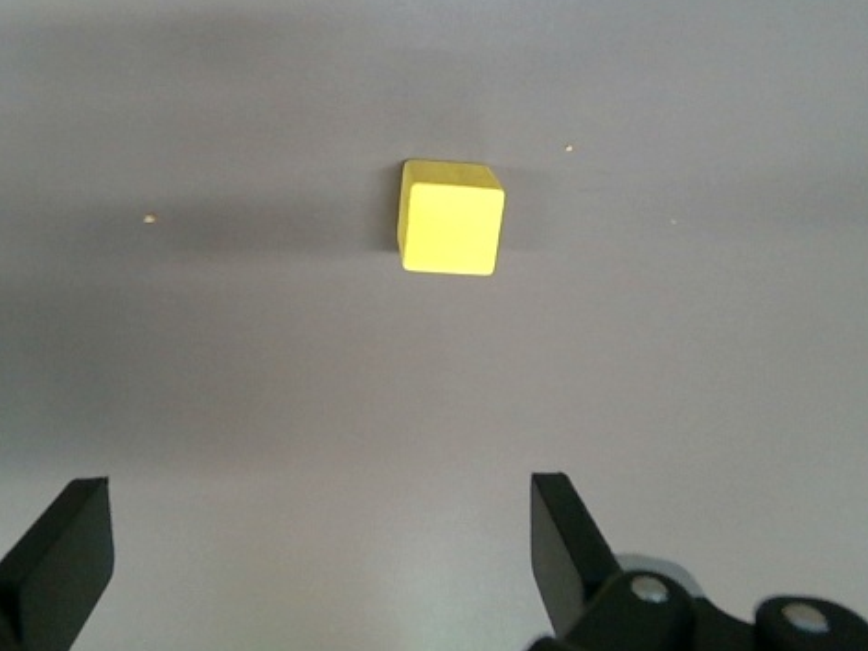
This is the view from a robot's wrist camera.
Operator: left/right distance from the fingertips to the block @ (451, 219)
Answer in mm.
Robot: 57 mm to the right to line up with the block @ (451, 219).
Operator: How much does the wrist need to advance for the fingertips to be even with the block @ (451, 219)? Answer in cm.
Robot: Looks like 22.1 cm.
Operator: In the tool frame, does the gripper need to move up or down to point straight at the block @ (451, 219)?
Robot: In the gripper frame, pointing straight at the block @ (451, 219) requires the gripper to move up.
